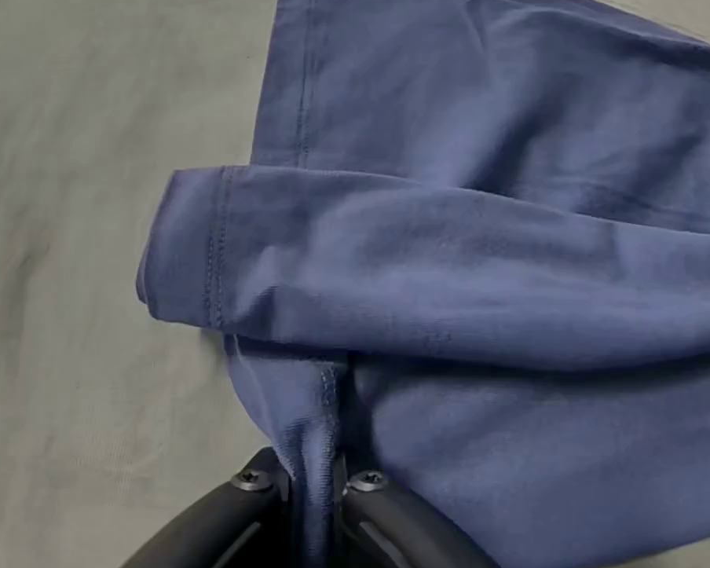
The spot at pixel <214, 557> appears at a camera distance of 2.6 in.
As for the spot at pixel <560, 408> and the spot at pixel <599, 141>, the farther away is the spot at pixel <599, 141>.
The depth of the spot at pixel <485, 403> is 5.3 in.
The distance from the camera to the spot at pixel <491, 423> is 5.3 in.
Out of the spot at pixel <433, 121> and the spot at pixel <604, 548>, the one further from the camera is the spot at pixel <433, 121>.
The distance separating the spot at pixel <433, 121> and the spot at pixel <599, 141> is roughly 3.1 in.
